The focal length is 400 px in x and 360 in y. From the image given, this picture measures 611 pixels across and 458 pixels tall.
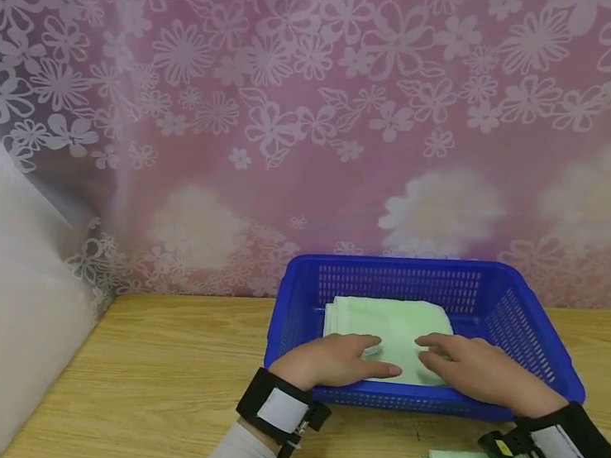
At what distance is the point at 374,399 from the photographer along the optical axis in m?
0.44

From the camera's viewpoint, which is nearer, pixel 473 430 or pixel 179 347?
pixel 473 430

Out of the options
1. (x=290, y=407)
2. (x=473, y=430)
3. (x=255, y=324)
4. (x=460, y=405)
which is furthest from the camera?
(x=255, y=324)

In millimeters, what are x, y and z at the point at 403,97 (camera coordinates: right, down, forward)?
(118, -175, 499)

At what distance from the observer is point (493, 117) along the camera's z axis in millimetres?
510

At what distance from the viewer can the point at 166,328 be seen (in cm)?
66.1

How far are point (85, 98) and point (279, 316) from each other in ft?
1.31

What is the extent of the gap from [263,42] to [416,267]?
417 millimetres

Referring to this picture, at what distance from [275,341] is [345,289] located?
0.20m

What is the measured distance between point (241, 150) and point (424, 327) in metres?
0.38

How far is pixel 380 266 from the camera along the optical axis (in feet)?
2.11

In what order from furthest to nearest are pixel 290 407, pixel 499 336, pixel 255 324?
pixel 255 324
pixel 499 336
pixel 290 407

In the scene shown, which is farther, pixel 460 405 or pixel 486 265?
pixel 486 265

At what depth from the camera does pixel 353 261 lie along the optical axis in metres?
0.64

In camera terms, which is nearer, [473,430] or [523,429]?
[523,429]

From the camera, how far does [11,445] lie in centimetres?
48.2

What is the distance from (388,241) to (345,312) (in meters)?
0.14

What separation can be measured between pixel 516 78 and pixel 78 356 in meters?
0.75

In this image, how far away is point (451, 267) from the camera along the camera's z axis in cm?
63.5

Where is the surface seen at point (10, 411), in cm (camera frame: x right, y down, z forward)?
(-36.8, 25.2, 46.4)

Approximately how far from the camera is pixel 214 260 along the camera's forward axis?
0.68 meters

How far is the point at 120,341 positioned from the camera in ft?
2.09

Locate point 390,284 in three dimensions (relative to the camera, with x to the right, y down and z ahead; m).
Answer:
(0.138, 0.101, 0.654)
